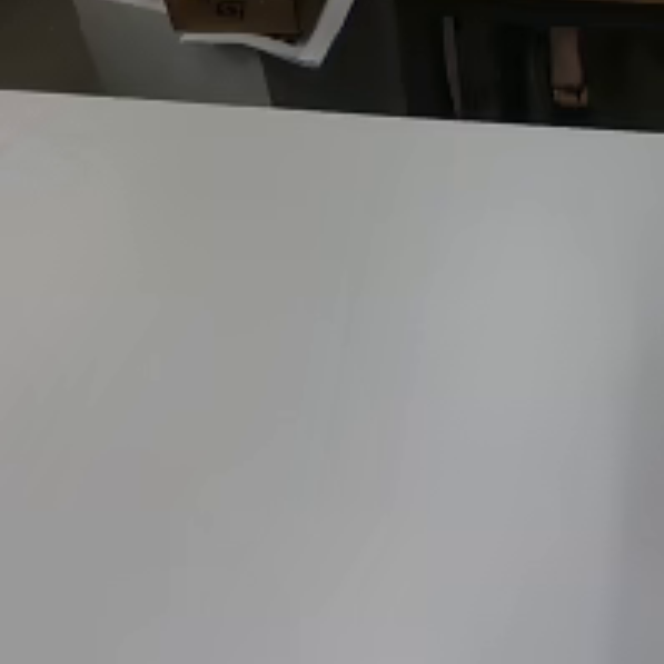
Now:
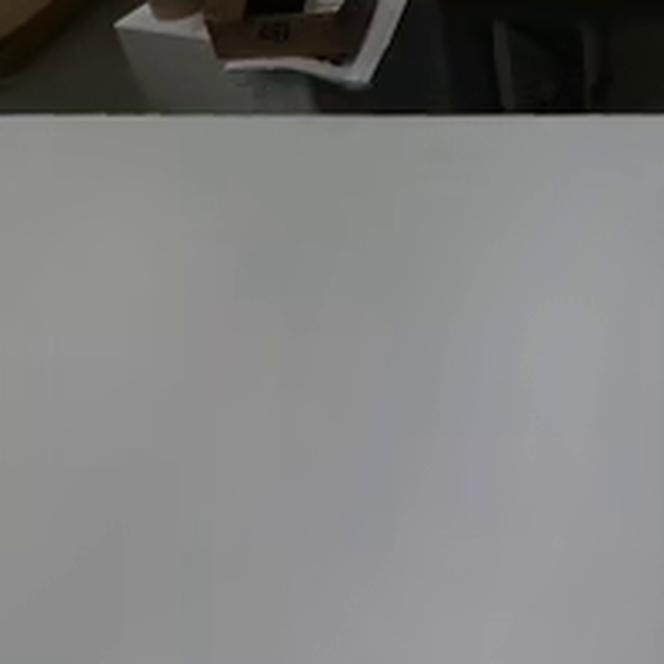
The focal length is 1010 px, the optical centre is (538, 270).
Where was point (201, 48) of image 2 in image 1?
[158, 19]
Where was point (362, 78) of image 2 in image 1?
[315, 58]
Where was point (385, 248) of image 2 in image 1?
[361, 234]
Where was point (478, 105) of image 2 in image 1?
[427, 95]
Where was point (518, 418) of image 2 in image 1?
[477, 385]
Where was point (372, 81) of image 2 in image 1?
[325, 61]
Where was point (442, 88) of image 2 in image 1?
[388, 72]
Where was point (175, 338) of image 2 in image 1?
[175, 304]
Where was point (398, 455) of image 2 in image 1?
[376, 412]
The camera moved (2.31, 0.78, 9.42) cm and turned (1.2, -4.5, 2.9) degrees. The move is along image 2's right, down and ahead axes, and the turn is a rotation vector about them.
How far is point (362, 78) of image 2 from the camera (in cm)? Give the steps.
Same point in image 1: (315, 58)
Lens distortion: small
With the camera's turn undone = (315, 58) rotated by (-1.2, 4.5, -2.9) degrees = (388, 92)
Shift in x = 388 - 362 = 26 px
Pixels from centre = 388 - 538 = -150 px
Depth = (focal length * move right - pixels from centre * move ahead) / shift = (1010 * 2.31 - (-150) * 9.42) / 26 = (2333.1 - (-1413)) / 26 = 3746.1 / 26 = 144.1 cm
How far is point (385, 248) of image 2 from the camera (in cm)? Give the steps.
Same point in image 1: (361, 234)
Lens distortion: small
With the camera's turn undone = (361, 234) rotated by (-1.2, 4.5, -2.9) degrees = (441, 262)
Shift in x = 441 - 385 = 56 px
Pixels from centre = 441 - 538 = -97 px
Depth = (focal length * move right - pixels from centre * move ahead) / shift = (1010 * 2.31 - (-97) * 9.42) / 56 = (2333.1 - (-913.74)) / 56 = 3246.84 / 56 = 58.0 cm
